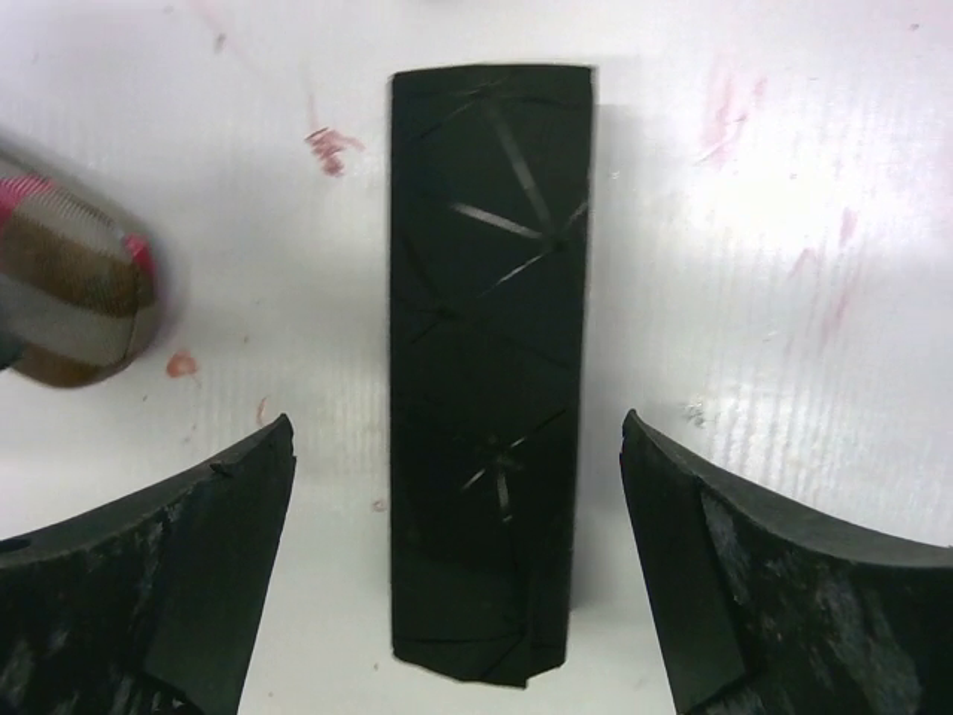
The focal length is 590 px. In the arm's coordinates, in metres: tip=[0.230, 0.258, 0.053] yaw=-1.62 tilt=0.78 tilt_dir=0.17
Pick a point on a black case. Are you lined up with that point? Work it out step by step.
Black case: pixel (492, 142)
Going straight down, the gripper lands at: (461, 433)
Offset right in the picture ≈ 0.008 m
Offset up in the picture ≈ 0.074 m
Picture right, in the arm's axes = (cos(yaw), sin(yaw)) = (cos(-1.62), sin(-1.62)) = (-0.049, -0.999)
Picture up, in the arm's axes = (-sin(yaw), cos(yaw)) = (0.999, -0.049)
Move = offset right × picture right + offset up × picture up = 0.008 × (-0.049, -0.999) + 0.074 × (0.999, -0.049) = (0.074, -0.012) m
New position = tip + move = (0.230, 0.258) + (0.074, -0.012) = (0.304, 0.246) m
Length of the move = √(0.074² + (-0.012)²) = 0.075 m
Lined up (within 0.02 m)? 0.075 ≥ 0.02, so no
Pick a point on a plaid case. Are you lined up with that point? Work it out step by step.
Plaid case: pixel (78, 276)
Going straight down, the gripper lands at: (461, 433)
Offset right in the picture ≈ -0.115 m
Offset up in the picture ≈ 0.042 m
Picture right, in the arm's axes = (cos(yaw), sin(yaw)) = (cos(-1.62), sin(-1.62)) = (-0.049, -0.999)
Picture up, in the arm's axes = (-sin(yaw), cos(yaw)) = (0.999, -0.049)
Move = offset right × picture right + offset up × picture up = -0.115 × (-0.049, -0.999) + 0.042 × (0.999, -0.049) = (0.048, 0.113) m
New position = tip + move = (0.230, 0.258) + (0.048, 0.113) = (0.278, 0.371) m
Length of the move = √(0.048² + 0.113²) = 0.123 m
Lined up (within 0.02 m)? 0.123 ≥ 0.02, so no
